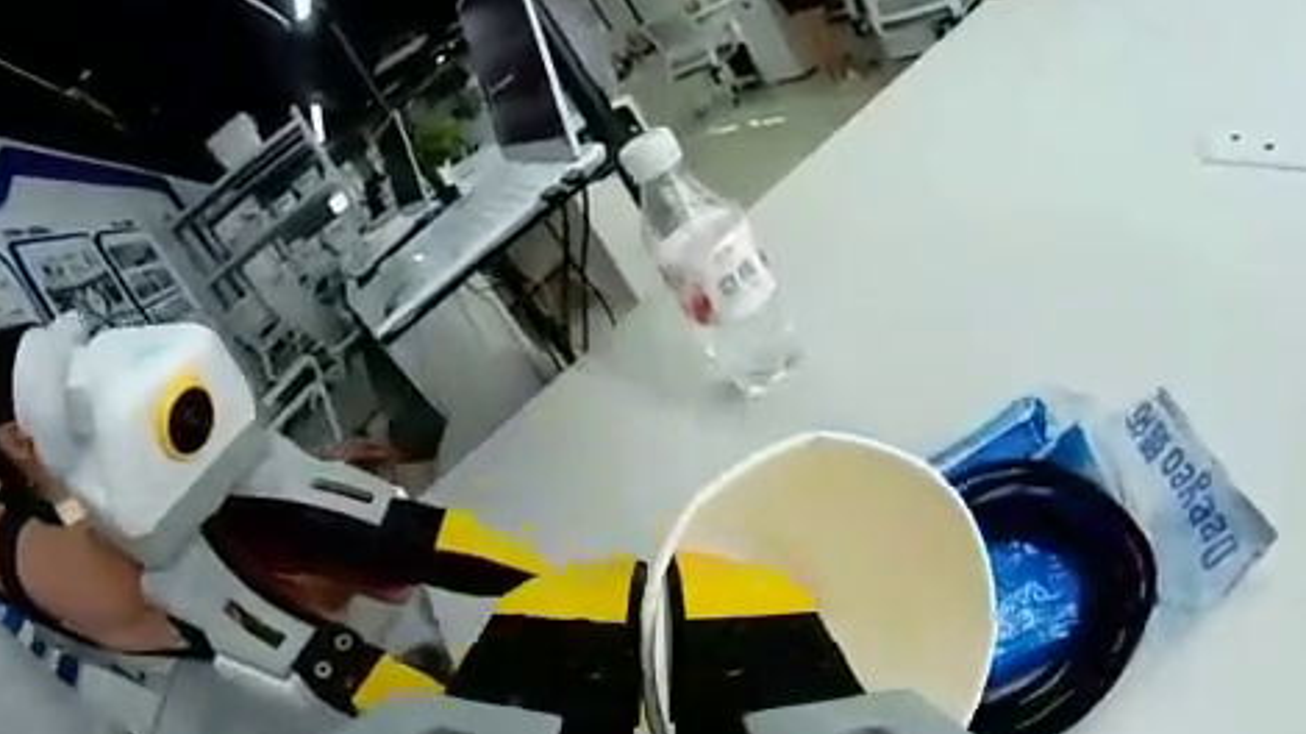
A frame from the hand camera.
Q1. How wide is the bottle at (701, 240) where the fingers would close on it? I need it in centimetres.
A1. 5.2 cm

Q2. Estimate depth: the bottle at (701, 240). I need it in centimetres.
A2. 31.9 cm

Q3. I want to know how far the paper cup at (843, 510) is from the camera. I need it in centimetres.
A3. 11.4 cm

